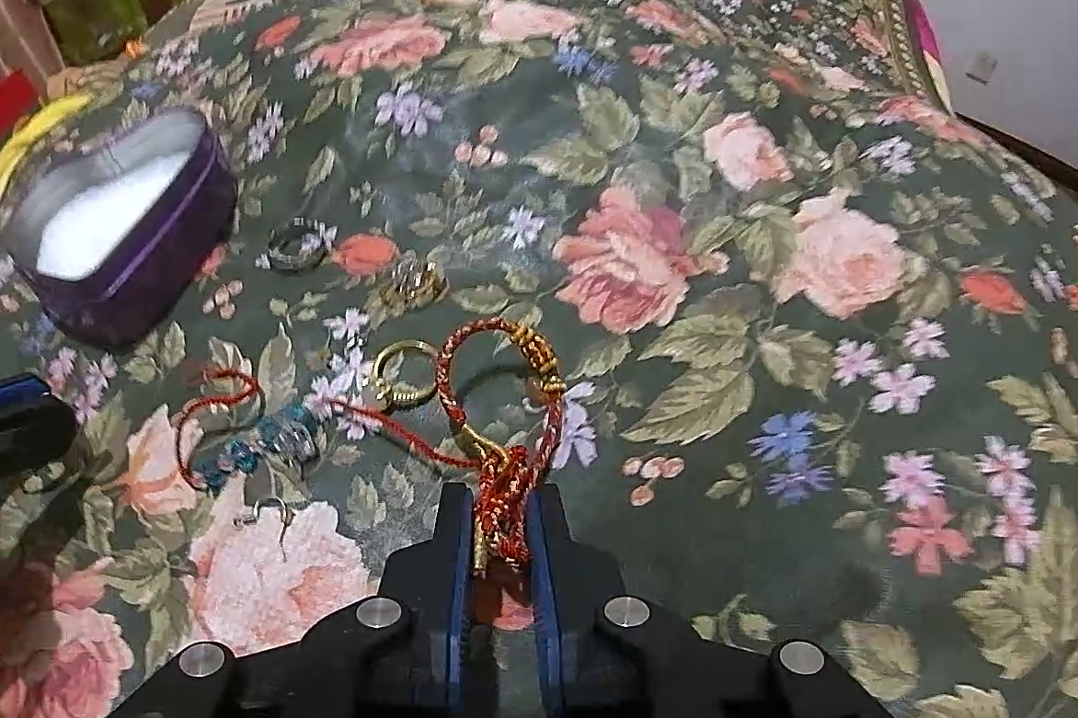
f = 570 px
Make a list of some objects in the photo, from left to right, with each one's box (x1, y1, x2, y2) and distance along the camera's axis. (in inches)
1. purple heart-shaped box: [4, 108, 237, 348]; 6.7 in
2. blue beaded bracelet: [191, 404, 323, 496]; 5.9 in
3. dark metal ring: [267, 218, 330, 273]; 7.8 in
4. gold ring: [371, 340, 437, 412]; 6.2 in
5. gold ring: [388, 251, 448, 309]; 7.2 in

